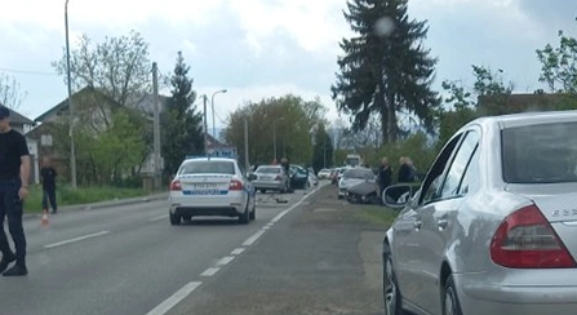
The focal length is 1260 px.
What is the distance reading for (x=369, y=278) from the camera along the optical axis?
14.6 metres

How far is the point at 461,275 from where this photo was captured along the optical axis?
7.05 meters

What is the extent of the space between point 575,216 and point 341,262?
10562 mm

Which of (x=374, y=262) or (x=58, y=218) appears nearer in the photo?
(x=374, y=262)

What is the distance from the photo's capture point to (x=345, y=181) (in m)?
51.2

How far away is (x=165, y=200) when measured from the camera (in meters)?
58.4

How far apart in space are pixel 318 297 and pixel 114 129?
64517 mm

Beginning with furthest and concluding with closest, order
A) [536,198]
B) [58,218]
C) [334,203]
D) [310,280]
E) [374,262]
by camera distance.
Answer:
[334,203] > [58,218] > [374,262] > [310,280] > [536,198]

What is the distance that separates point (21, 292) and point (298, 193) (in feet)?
196

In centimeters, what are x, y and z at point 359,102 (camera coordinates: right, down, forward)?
(436, -336, 7811)

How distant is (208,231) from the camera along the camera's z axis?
25.1m

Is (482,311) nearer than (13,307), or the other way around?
(482,311)

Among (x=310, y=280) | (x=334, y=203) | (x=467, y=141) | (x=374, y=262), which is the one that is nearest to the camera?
(x=467, y=141)

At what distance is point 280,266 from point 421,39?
63752mm

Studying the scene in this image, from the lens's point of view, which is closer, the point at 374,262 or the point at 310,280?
the point at 310,280

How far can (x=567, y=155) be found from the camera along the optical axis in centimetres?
732

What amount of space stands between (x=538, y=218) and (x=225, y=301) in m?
5.95

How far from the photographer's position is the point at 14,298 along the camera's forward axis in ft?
40.4

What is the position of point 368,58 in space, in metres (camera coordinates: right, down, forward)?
(4.87, -6.01, 77.56)

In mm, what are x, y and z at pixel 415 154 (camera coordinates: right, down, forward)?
(5209, -124, 52295)

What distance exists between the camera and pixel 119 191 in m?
66.7

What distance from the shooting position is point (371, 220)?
103 feet

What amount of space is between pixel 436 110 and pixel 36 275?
15601mm
